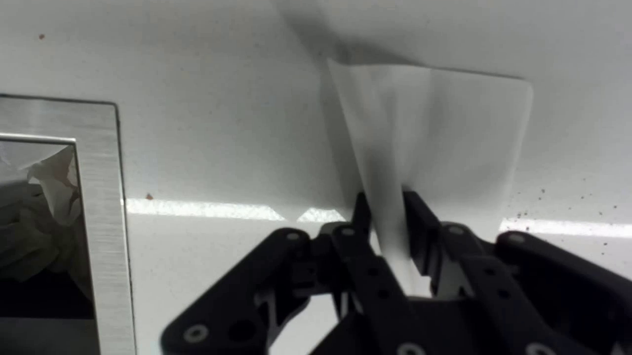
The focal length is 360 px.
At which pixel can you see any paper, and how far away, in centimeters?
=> (463, 128), 15.9 cm
